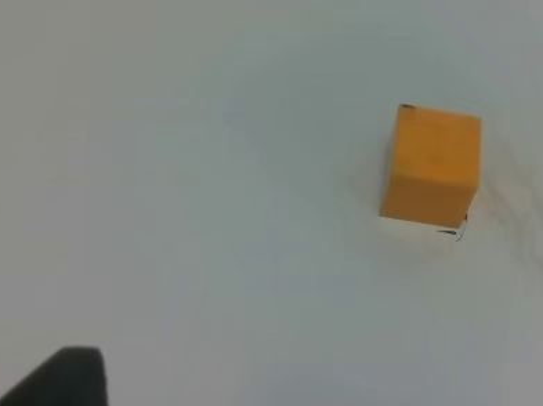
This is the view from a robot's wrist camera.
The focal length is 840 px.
Question: How far are you from the orange cube at column 435, row 153? Measure from the fingertips. No need to be exact.
Answer: 10 in away.

